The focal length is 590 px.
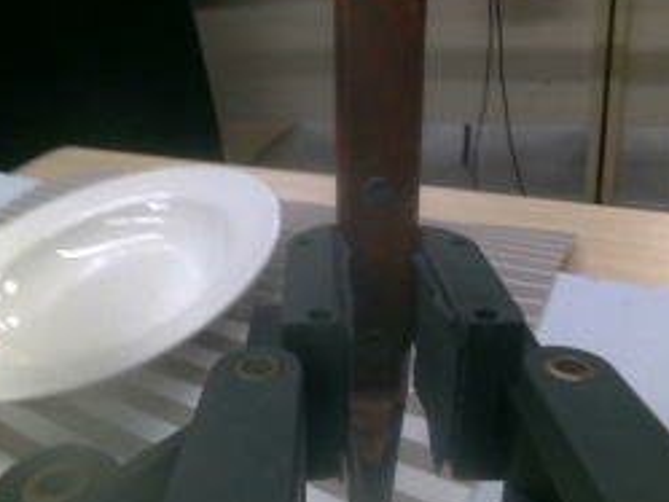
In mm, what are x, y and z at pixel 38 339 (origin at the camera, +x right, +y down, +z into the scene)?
(-162, 49, 317)

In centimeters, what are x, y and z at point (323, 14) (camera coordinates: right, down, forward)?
(-2.8, -60.5, 148.1)

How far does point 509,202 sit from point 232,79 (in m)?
1.473

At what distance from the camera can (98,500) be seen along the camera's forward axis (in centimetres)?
5.4

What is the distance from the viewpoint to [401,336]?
9.1cm

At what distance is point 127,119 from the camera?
1.237 m

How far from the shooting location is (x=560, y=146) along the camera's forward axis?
141.2 centimetres

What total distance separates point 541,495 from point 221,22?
1738 millimetres

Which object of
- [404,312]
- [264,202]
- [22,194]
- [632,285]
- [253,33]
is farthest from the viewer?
[253,33]

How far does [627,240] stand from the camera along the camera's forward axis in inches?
13.21

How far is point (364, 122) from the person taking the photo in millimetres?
81

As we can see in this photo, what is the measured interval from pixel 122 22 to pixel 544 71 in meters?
0.927

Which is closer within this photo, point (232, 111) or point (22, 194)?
point (22, 194)

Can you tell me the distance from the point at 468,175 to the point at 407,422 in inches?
54.49

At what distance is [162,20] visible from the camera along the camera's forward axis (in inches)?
48.92

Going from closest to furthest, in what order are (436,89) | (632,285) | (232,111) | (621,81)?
(632,285)
(621,81)
(436,89)
(232,111)

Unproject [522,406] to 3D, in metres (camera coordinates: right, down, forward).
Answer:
(0.022, 0.018, 0.069)

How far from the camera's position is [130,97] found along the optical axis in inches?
48.62

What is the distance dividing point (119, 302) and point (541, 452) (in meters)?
0.310

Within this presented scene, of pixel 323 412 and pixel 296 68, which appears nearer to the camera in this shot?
pixel 323 412

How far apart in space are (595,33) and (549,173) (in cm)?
35.0

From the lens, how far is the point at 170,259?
0.363 m

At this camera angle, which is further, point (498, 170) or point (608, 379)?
point (498, 170)
